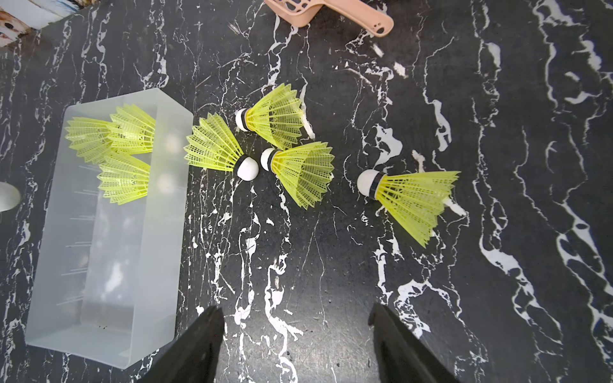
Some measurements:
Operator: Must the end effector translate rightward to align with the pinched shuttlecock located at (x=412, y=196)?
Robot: Yes.
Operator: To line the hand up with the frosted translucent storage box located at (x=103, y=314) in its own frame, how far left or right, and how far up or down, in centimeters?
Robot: Left by 28.0 cm, then down by 19.3 cm.
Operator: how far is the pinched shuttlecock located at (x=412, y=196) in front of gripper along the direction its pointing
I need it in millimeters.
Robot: 98 mm.
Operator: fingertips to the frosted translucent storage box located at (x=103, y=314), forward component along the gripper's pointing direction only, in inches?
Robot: 5.4 in.
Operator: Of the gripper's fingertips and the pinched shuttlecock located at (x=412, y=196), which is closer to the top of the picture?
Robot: The pinched shuttlecock located at (x=412, y=196).
